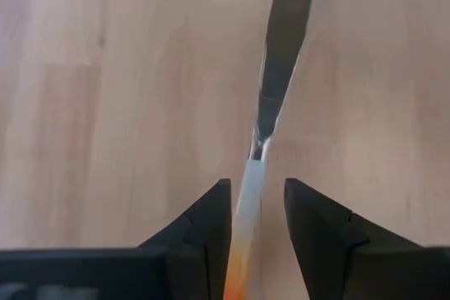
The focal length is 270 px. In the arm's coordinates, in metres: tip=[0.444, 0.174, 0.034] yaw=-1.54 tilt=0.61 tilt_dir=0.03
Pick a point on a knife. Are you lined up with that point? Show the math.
Knife: at (281, 21)
Spot straight below the gripper: (254, 200)
Gap right in the image ≈ 0.017 m
Gap up in the image ≈ 0.109 m
Image right, in the arm's axes = (cos(yaw), sin(yaw)) = (cos(-1.54), sin(-1.54)) = (0.031, -1.000)
Image up, in the arm's axes = (-sin(yaw), cos(yaw)) = (1.000, 0.031)
Move = gap right × image right + gap up × image up = 0.017 × (0.031, -1.000) + 0.109 × (1.000, 0.031) = (0.110, -0.014) m
Target = tip + move = (0.444, 0.174) + (0.110, -0.014) = (0.554, 0.160) m
Distance to move = √(0.110² + (-0.014)²) = 0.111 m
Lined up (within 0.02 m)? 0.111 ≥ 0.02, so no
